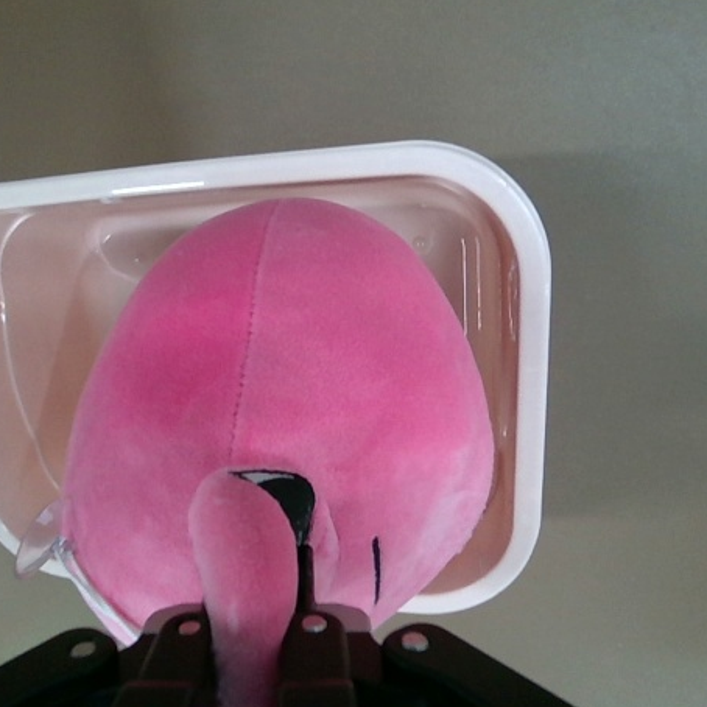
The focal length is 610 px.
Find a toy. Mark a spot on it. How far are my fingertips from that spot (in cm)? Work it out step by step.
Where the fingertips would meet: at (266, 577), depth ≈ 16.4 cm
Toy: at (282, 397), depth ≈ 16.4 cm
Ahead = object depth - fingertip depth = 16.4 - 16.4 = 0.0 cm
Right of the fingertips ≈ 0.4 cm
Down from the fingertips ≈ -4.9 cm
Straight-line distance = sqrt(ahead^2 + right^2 + down^2) = sqrt(0.0^2 + 0.4^2 + (-4.9)^2) = 4.9 cm
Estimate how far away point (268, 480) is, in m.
0.150
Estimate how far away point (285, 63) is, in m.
0.378
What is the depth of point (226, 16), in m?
0.378
